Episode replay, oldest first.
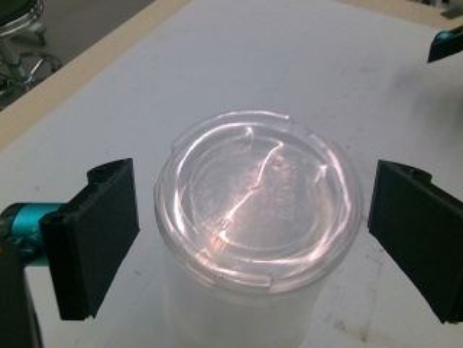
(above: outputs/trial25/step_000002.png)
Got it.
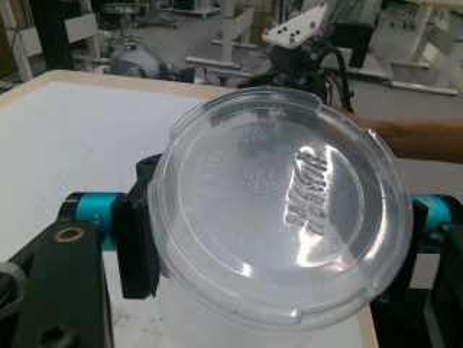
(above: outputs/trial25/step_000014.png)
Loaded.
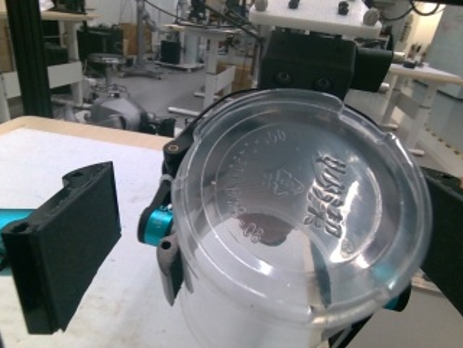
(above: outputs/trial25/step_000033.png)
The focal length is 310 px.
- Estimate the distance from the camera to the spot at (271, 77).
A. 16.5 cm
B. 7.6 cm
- A
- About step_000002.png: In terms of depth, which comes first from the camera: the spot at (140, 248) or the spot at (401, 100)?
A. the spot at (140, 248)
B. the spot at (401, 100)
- A
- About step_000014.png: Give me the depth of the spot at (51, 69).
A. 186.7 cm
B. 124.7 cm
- B
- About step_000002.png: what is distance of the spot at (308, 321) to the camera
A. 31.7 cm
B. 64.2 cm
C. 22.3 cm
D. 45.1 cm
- C
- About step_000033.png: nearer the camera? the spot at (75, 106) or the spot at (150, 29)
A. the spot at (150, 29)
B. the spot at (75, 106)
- B
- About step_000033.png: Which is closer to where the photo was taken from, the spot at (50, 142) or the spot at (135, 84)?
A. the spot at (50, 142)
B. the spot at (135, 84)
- A
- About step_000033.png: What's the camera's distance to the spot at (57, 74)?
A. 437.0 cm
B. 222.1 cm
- B
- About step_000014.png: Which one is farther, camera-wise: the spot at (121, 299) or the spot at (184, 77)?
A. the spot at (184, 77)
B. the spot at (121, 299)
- A
